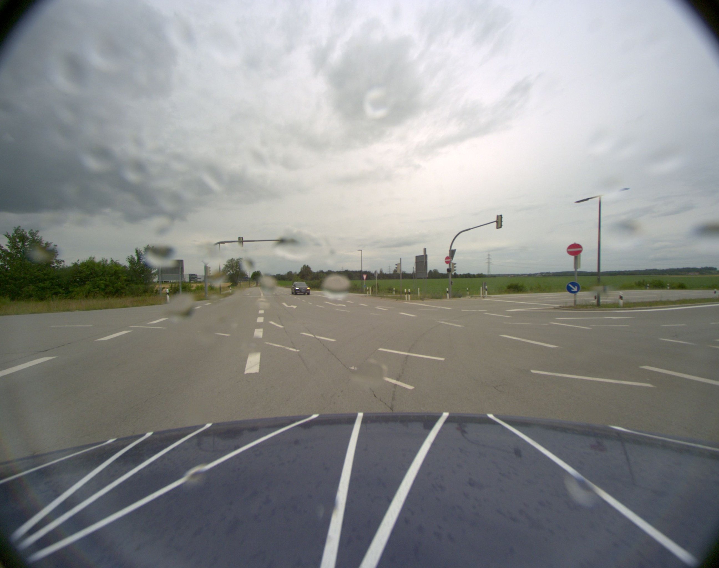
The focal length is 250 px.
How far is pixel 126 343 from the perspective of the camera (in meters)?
6.96

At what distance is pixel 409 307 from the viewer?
17031 millimetres

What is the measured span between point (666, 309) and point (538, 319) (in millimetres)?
12214

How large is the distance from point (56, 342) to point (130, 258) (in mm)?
26157

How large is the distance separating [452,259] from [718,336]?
53.8 ft

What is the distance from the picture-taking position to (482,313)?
44.1 feet

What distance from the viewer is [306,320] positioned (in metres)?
11.1

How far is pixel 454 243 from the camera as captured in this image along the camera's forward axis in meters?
23.5

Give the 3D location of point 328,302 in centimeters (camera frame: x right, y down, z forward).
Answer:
(-263, 129, 2026)

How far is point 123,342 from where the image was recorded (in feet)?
23.1

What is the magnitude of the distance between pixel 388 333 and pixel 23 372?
7.95 meters

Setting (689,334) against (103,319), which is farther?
(103,319)

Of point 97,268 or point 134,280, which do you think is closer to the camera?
point 97,268

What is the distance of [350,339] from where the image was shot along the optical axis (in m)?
7.39

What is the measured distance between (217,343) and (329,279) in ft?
187

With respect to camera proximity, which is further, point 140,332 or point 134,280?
point 134,280

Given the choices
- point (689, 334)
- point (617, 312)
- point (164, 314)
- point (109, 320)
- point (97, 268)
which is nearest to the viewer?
point (689, 334)

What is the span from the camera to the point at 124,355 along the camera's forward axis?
5754 millimetres

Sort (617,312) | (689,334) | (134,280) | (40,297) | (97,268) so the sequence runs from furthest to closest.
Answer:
1. (134,280)
2. (97,268)
3. (40,297)
4. (617,312)
5. (689,334)

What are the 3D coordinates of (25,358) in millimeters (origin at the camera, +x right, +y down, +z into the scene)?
(-7376, 1581, 5552)

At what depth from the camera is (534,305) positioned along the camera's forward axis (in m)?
18.3

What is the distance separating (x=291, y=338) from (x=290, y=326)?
2.14m

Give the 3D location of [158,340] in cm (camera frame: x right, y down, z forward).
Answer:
(-584, 155, 730)
